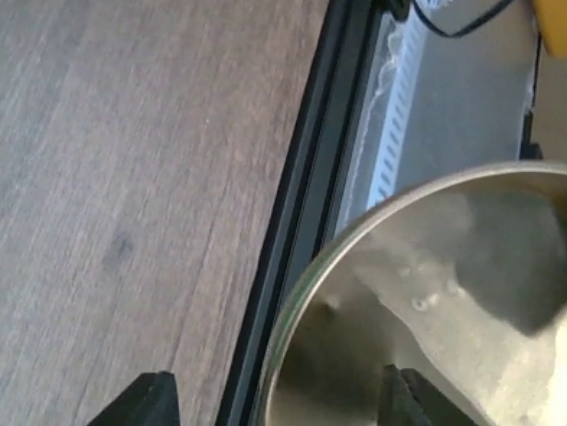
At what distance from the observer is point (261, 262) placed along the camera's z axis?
0.295 m

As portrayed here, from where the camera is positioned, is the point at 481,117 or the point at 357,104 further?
the point at 481,117

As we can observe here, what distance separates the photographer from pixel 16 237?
179 millimetres

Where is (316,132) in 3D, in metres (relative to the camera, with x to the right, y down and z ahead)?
(0.019, -0.047, 0.331)

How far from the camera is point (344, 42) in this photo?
353mm

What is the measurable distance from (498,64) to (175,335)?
1.900ft

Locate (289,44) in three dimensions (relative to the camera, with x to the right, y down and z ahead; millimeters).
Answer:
(3, -92, 306)

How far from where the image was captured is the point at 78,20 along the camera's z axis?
0.638 feet

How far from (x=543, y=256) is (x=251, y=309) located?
0.193m

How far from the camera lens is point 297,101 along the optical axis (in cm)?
31.5

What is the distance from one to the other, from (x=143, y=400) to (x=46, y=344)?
12.6 cm

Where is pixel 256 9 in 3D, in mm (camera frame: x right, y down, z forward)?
(-14, -102, 279)

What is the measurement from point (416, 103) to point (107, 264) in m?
0.322

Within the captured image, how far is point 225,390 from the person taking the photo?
275 millimetres

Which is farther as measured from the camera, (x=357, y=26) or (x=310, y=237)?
(x=357, y=26)

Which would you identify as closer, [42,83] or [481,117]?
[42,83]

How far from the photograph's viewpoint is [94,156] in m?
0.203

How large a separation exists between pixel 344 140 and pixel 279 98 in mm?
72

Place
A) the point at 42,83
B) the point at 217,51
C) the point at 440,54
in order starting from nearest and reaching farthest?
the point at 42,83 → the point at 217,51 → the point at 440,54

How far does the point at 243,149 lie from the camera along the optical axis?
0.902 ft

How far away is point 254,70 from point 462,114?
34.2 cm

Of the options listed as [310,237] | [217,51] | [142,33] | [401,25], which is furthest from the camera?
[401,25]

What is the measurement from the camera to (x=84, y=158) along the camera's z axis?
0.199m
